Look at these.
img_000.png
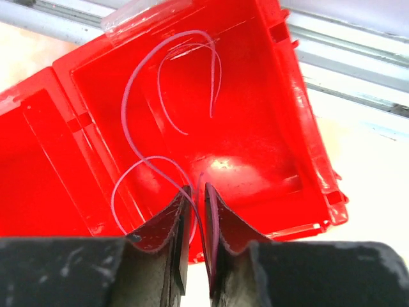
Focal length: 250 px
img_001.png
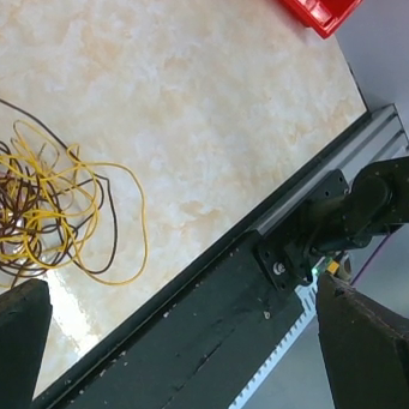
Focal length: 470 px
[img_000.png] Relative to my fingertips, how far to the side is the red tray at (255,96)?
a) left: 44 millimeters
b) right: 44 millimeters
b)

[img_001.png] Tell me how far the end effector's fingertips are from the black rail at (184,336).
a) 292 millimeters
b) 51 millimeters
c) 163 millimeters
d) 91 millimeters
a)

